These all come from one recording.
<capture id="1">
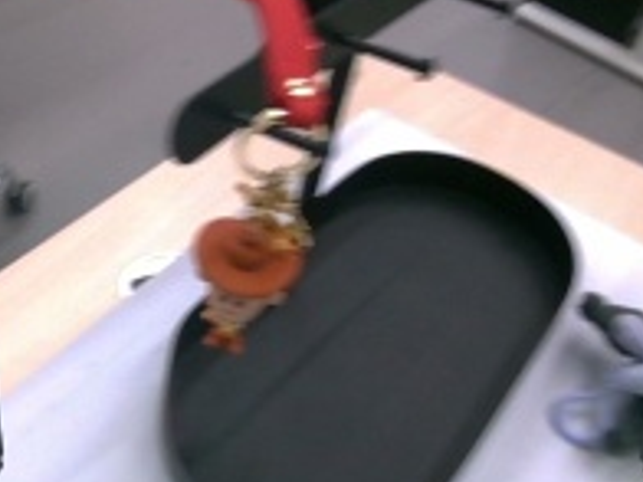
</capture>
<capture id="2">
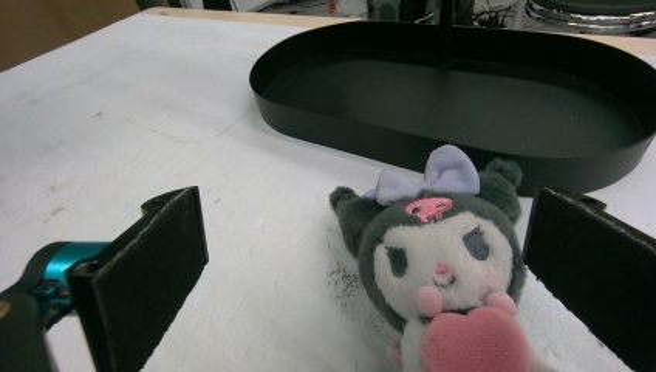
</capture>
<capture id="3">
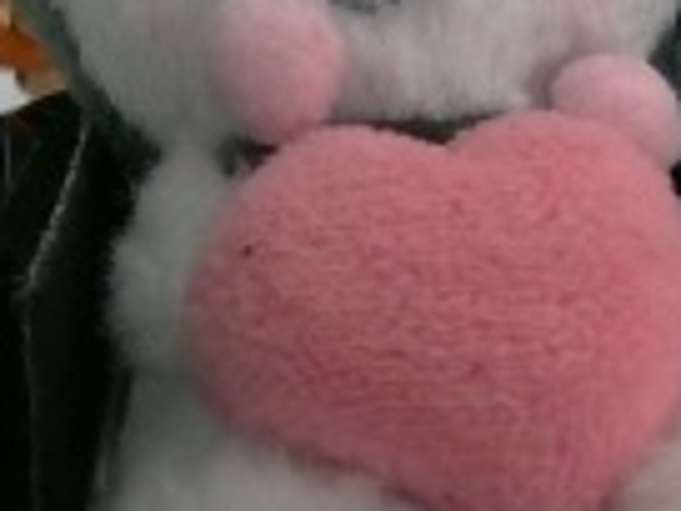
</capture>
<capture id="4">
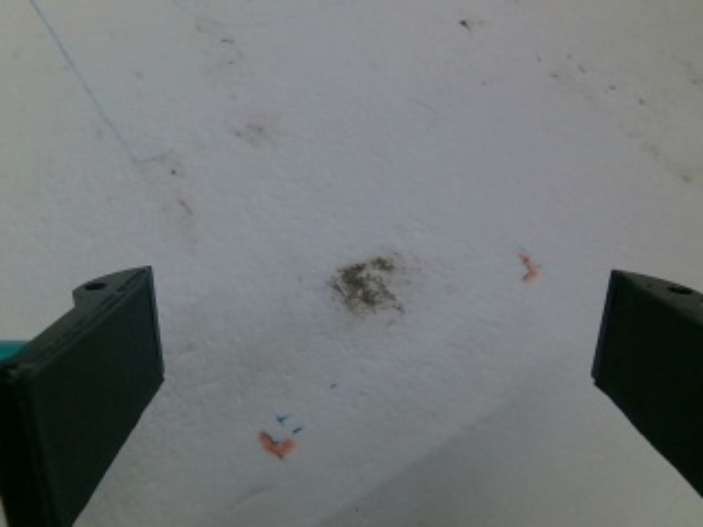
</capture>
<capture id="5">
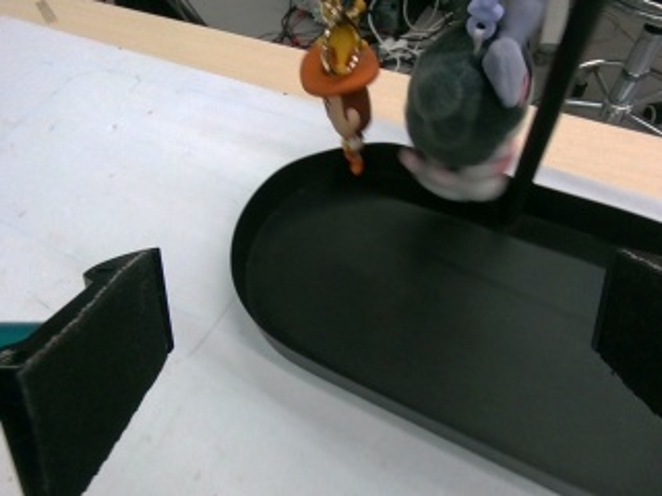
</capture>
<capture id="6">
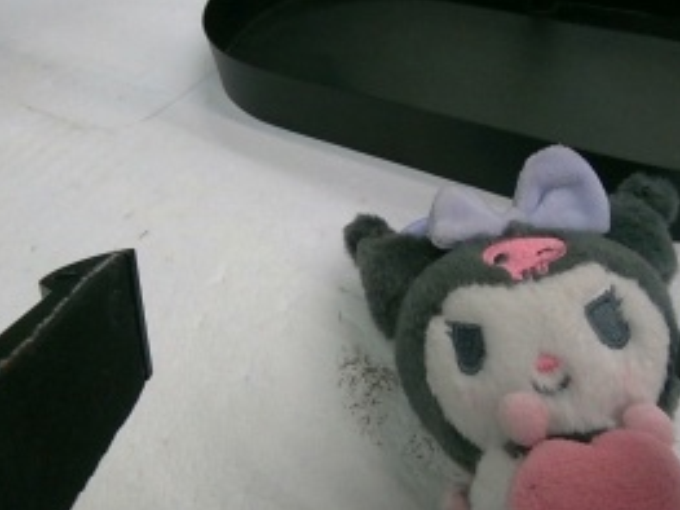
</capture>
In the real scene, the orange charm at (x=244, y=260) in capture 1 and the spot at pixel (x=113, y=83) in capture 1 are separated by 57.2 in, point to point.
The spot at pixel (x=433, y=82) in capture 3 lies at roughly 2.6 in from the camera.
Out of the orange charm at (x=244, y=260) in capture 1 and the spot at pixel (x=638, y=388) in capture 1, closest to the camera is the orange charm at (x=244, y=260) in capture 1.
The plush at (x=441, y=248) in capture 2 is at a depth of 4.6 in.
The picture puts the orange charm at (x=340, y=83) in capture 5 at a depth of 7.7 in.
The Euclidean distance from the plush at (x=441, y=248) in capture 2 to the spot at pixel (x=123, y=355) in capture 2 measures 3.8 in.
